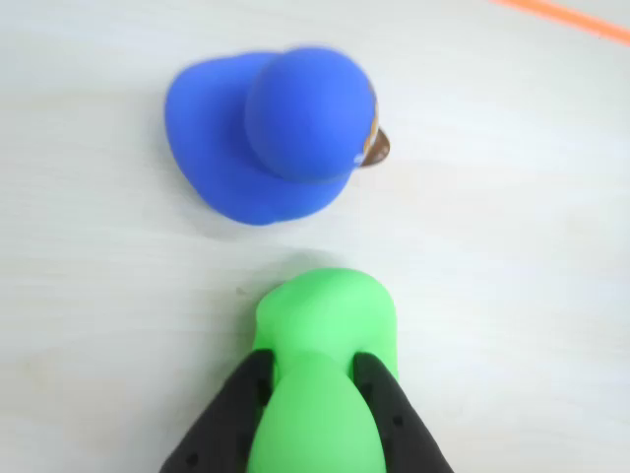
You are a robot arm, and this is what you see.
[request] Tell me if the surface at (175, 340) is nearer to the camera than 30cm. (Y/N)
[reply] Y
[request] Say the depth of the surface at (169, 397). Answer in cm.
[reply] Roughly 11.7cm
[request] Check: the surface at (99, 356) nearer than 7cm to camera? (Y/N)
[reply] N
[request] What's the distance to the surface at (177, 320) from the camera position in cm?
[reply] Roughly 12.1cm
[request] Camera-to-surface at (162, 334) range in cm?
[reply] Roughly 12.0cm
